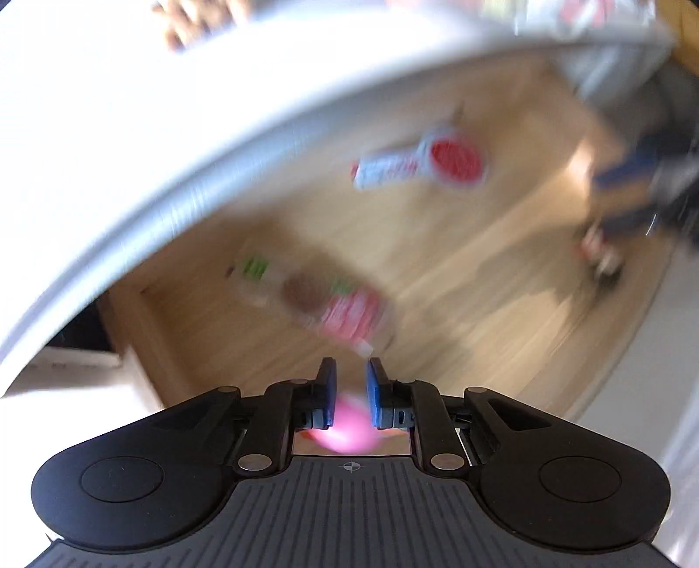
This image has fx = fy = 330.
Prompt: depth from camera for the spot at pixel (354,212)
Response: Roughly 21.7 centimetres from the viewpoint.

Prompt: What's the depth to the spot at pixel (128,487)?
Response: About 4.2 centimetres.

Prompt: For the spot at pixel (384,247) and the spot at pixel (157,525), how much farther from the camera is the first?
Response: 17.7 centimetres, approximately.

